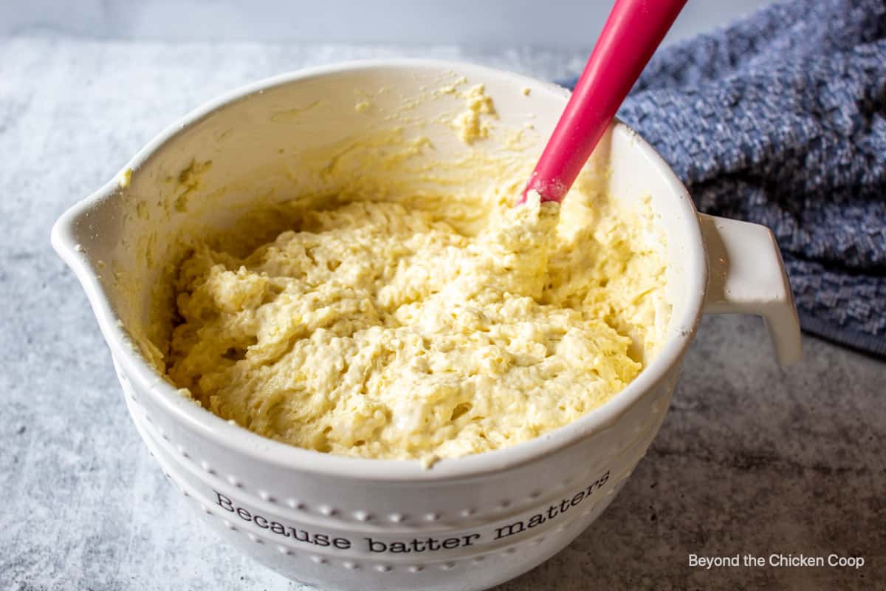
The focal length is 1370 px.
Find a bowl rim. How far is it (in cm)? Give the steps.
Pixel: (344, 462)
Endpoints: (87, 293), (694, 329)
Size in the image = sqrt((694 - 87)^2 + (329 - 293)^2) = 608 px
True size: about 20.0 cm
Depth = focal length * true size / size in the image = 1370 * 20.0 / 608 = 45.1 cm
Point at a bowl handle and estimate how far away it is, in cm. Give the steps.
Pixel: (751, 281)
Endpoints: (712, 216), (797, 360)
Size in the image = sqrt((797 - 712)^2 + (360 - 216)^2) = 167 px
True size: about 6.2 cm
Depth = focal length * true size / size in the image = 1370 * 6.2 / 167 = 50.9 cm
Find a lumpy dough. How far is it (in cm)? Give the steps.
Pixel: (420, 325)
Endpoints: (172, 350), (664, 301)
Size in the image = sqrt((664 - 172)^2 + (350 - 301)^2) = 494 px
True size: about 19.0 cm
Depth = focal length * true size / size in the image = 1370 * 19.0 / 494 = 52.7 cm
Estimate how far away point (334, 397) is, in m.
0.501
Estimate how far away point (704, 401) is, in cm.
62.9
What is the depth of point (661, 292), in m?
0.532
